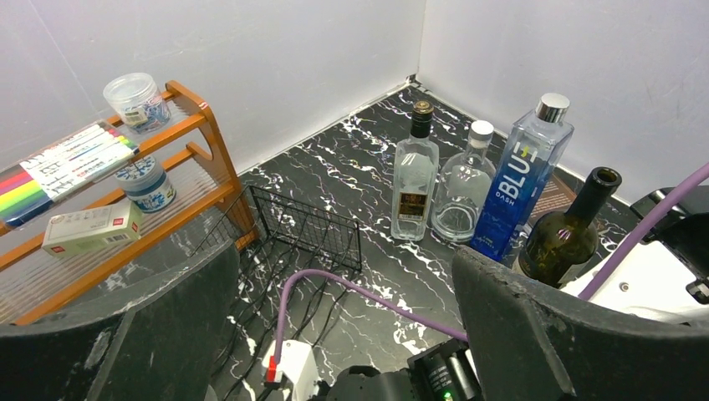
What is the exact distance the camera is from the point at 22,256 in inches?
19.62

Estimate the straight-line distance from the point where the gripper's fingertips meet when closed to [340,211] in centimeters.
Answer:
59.0

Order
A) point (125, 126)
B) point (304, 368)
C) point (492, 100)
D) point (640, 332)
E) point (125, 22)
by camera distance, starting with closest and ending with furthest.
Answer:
point (640, 332)
point (304, 368)
point (125, 126)
point (125, 22)
point (492, 100)

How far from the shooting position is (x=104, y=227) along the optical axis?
494 mm

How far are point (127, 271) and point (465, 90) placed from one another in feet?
2.899

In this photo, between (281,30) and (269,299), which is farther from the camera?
(281,30)

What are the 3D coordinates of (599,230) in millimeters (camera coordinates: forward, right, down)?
(679, 476, 49)

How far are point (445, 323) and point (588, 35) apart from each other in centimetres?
58.4

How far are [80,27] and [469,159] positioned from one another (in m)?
0.614

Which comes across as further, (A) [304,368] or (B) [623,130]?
(B) [623,130]

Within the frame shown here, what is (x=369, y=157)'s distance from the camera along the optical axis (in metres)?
0.840

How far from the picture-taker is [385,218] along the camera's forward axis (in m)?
0.723

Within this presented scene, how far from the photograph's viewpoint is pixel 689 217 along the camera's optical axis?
9.41 inches

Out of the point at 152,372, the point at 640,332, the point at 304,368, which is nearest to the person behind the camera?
the point at 640,332

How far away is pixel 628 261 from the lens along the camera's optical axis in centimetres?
25.5

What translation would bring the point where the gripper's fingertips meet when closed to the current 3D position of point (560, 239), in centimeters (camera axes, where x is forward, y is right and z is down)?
(28.4, 25.9, 2.5)

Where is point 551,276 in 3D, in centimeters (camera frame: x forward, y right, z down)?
(46.9, 26.6, 9.5)

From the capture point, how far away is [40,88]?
1.751ft

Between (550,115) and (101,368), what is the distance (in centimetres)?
48.7

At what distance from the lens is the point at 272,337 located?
22.62 inches

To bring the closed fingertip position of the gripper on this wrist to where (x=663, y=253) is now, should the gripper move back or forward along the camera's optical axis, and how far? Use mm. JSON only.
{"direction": "forward", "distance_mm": 94}

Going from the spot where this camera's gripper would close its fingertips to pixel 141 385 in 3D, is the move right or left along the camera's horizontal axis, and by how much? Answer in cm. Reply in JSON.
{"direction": "left", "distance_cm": 4.4}

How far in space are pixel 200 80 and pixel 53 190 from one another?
373 millimetres

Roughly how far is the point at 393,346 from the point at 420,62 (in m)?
0.797

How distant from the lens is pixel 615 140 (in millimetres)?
712

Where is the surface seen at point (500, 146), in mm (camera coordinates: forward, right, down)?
(847, 358, -135)
